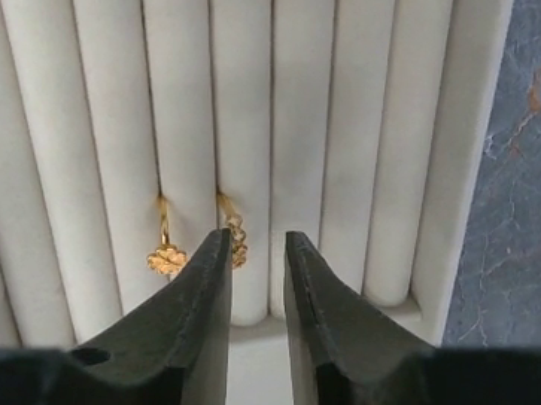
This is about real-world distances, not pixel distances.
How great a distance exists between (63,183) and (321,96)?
0.227 ft

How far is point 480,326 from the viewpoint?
237 mm

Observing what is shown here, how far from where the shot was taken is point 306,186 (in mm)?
164

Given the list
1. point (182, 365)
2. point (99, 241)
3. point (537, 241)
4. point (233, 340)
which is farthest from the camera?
point (537, 241)

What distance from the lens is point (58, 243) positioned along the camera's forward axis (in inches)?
6.14

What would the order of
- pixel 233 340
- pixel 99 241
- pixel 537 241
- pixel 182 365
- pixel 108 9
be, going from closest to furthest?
pixel 182 365
pixel 108 9
pixel 99 241
pixel 233 340
pixel 537 241

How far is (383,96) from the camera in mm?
154

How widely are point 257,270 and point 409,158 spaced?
5.5 cm

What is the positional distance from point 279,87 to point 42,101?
0.187ft

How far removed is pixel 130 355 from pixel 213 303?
25mm

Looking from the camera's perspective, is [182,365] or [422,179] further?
[422,179]

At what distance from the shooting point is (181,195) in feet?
0.51

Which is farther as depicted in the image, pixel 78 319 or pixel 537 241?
pixel 537 241

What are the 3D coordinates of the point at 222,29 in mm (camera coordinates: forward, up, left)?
(134, 41, 11)

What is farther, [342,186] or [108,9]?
[342,186]

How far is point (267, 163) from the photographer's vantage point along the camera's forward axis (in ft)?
0.52

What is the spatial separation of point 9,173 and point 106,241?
0.103 ft

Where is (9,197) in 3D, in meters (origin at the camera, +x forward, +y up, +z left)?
(0.145, 0.001, 0.065)

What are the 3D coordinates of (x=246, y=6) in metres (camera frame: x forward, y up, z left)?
(0.132, 0.045, 0.006)

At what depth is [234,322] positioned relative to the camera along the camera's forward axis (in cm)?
18.5

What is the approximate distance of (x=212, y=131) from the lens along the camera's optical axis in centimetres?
14.8

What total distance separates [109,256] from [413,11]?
0.338 feet

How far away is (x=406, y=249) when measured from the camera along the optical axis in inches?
7.21
